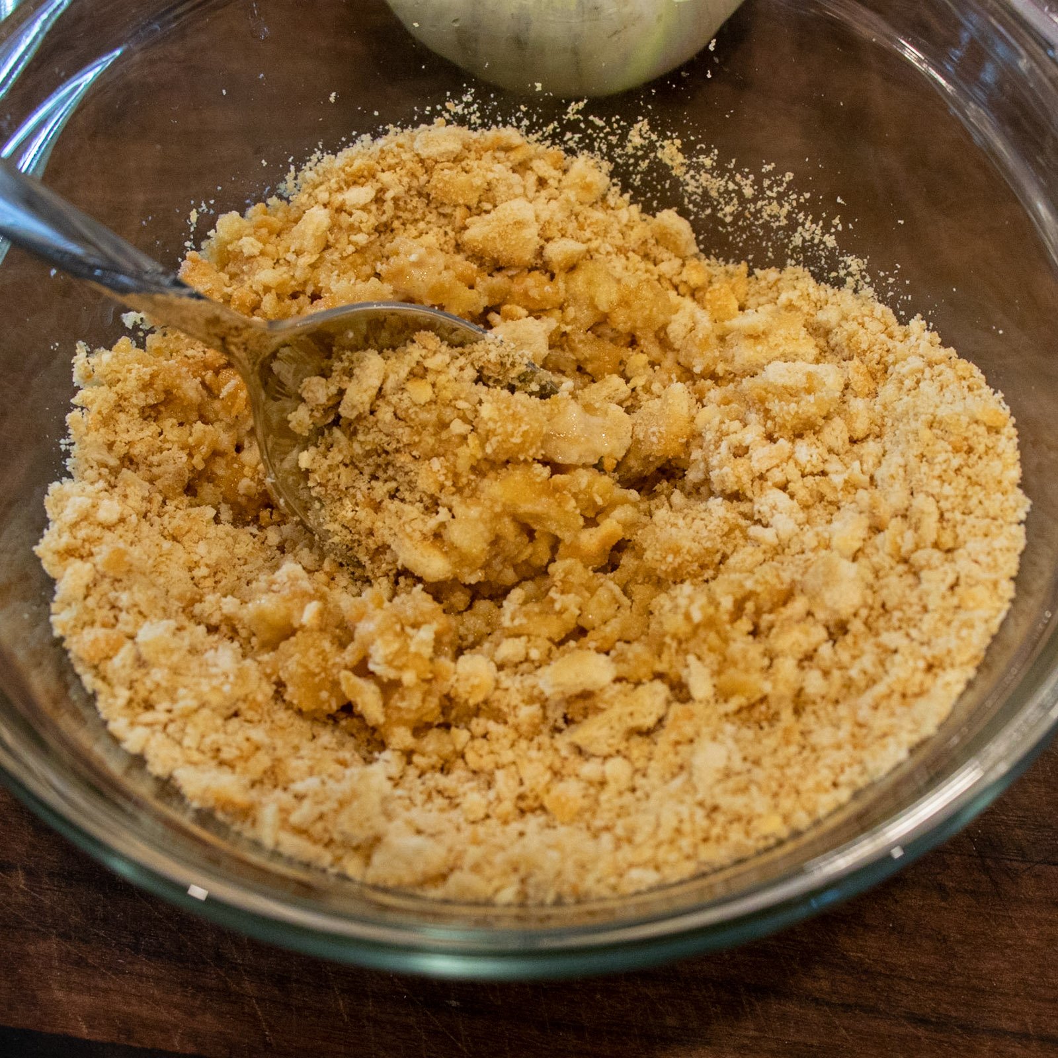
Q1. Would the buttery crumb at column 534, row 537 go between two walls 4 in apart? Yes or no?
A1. No

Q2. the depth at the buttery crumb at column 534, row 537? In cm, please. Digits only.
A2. 22.9

